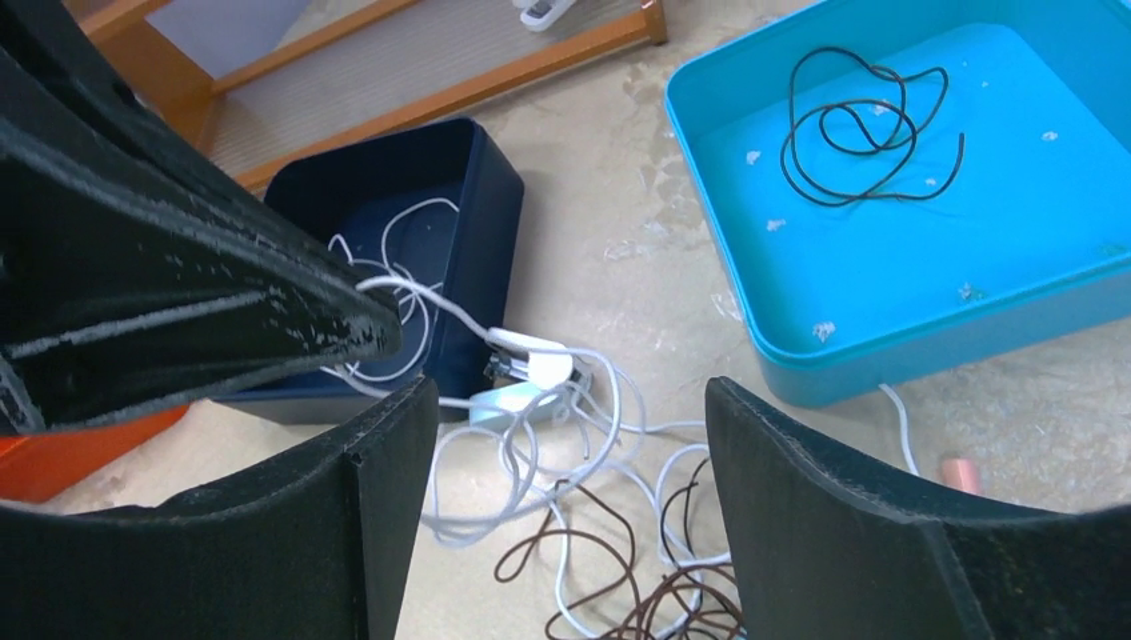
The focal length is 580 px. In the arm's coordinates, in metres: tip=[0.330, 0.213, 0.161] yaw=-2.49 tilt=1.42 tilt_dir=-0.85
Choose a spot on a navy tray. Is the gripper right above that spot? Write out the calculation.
Navy tray: pixel (339, 192)
Spot straight below the gripper: (700, 506)
Gap right in the image ≈ -0.251 m
Gap up in the image ≈ 0.257 m
Image right, in the arm's axes = (cos(yaw), sin(yaw)) = (cos(-2.49), sin(-2.49)) = (-0.795, -0.606)
Image up, in the arm's axes = (-sin(yaw), cos(yaw)) = (0.606, -0.795)
Move = gap right × image right + gap up × image up = -0.251 × (-0.795, -0.606) + 0.257 × (0.606, -0.795) = (0.355, -0.052) m
Target = tip + move = (0.330, 0.213) + (0.355, -0.052) = (0.685, 0.161) m
Distance to move = √(0.355² + (-0.052)²) = 0.359 m
Lined up (within 0.02 m)? 0.359 ≥ 0.02, so no
